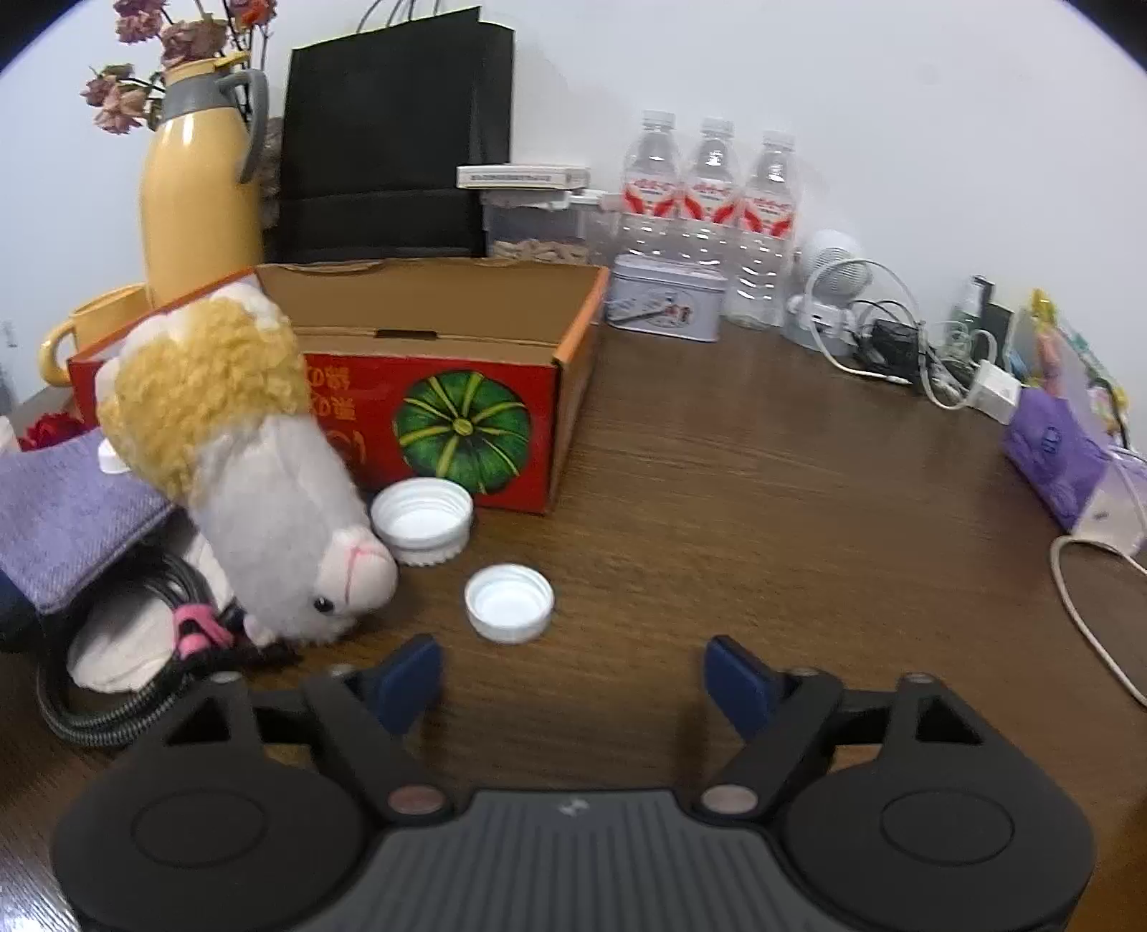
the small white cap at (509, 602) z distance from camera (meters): 0.18
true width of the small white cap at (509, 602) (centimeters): 3
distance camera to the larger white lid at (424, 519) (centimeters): 20
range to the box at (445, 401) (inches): 8
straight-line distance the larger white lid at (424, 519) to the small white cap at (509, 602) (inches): 2
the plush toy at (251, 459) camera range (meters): 0.12
